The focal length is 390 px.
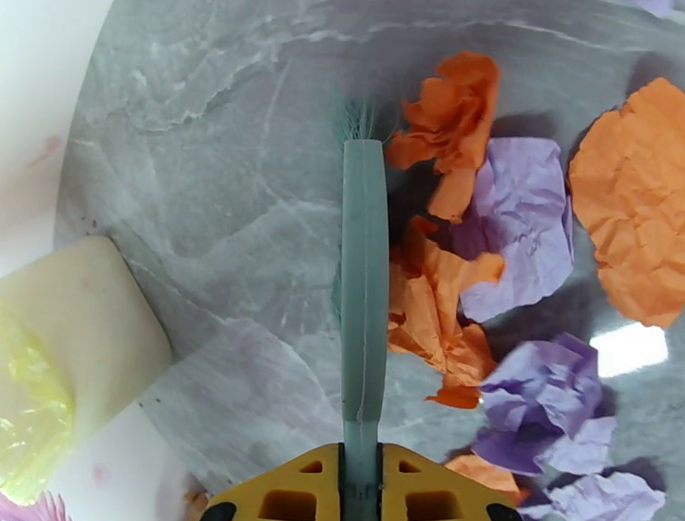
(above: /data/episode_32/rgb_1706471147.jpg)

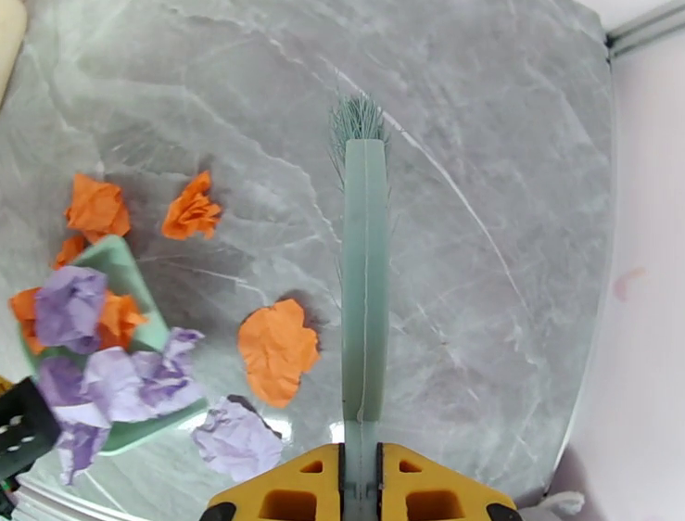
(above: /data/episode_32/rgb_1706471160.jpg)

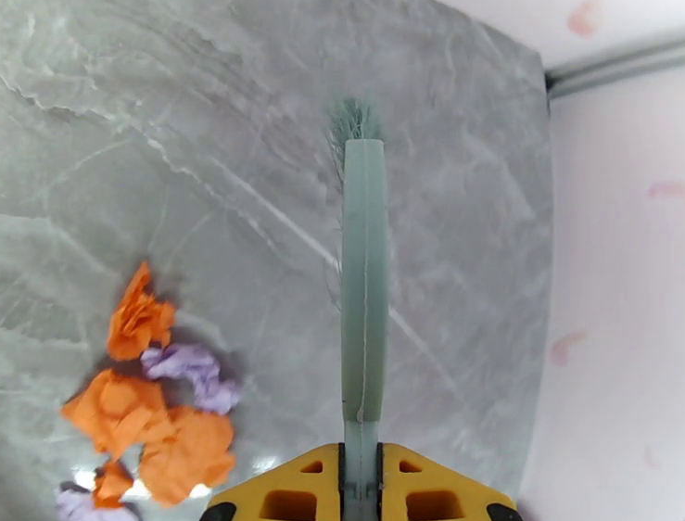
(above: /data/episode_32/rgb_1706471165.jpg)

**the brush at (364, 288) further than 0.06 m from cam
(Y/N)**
Y

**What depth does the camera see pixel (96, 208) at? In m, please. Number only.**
0.216

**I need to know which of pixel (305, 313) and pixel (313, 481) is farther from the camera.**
pixel (305, 313)

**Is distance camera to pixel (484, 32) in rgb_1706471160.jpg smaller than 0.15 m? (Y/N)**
N

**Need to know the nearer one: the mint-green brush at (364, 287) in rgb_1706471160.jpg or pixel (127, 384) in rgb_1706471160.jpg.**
mint-green brush at (364, 287) in rgb_1706471160.jpg

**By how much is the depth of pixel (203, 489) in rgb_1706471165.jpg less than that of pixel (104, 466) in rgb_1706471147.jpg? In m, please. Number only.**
0.338

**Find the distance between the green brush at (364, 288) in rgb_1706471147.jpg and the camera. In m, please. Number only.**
0.077

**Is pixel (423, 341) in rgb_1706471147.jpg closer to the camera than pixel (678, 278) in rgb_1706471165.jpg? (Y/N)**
Y

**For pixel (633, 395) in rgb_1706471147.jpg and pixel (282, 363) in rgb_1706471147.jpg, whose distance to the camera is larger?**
pixel (282, 363) in rgb_1706471147.jpg

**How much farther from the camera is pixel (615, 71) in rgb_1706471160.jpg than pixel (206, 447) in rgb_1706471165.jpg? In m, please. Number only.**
0.167

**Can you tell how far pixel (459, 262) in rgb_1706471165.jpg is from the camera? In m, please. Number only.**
0.332

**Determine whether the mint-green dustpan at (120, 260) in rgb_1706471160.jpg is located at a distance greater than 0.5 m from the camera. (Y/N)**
N

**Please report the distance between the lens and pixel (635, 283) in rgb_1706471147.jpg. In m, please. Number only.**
0.119

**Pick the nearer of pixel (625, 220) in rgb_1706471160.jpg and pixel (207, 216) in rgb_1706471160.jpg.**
pixel (207, 216) in rgb_1706471160.jpg

